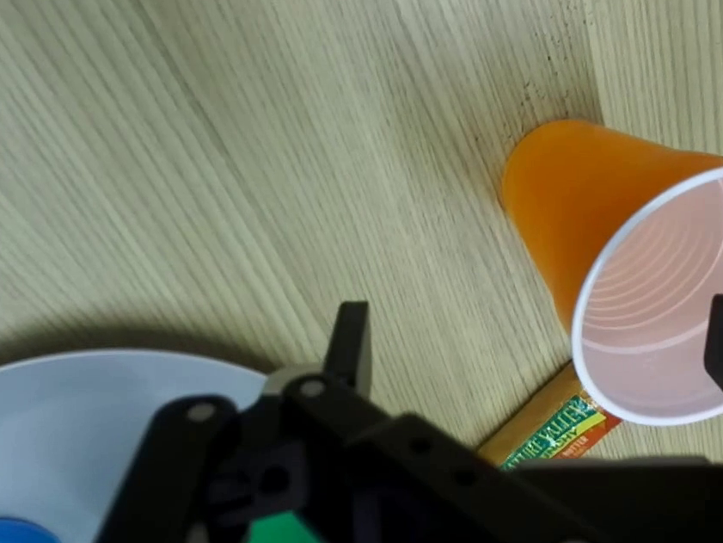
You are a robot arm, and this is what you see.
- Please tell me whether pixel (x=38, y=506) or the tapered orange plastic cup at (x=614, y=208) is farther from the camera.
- Farther: pixel (x=38, y=506)
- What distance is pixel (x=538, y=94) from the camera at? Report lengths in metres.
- Depth: 0.269 metres.
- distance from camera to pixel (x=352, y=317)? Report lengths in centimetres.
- Pixel (x=352, y=317) sits about 14.8 centimetres away.
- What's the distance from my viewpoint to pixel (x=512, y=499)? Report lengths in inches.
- Estimated at 3.0 inches.
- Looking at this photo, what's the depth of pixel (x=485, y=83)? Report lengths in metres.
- I'd estimate 0.264 metres.
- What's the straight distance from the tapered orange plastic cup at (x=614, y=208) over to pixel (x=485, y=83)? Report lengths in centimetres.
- That's roughly 10.6 centimetres.
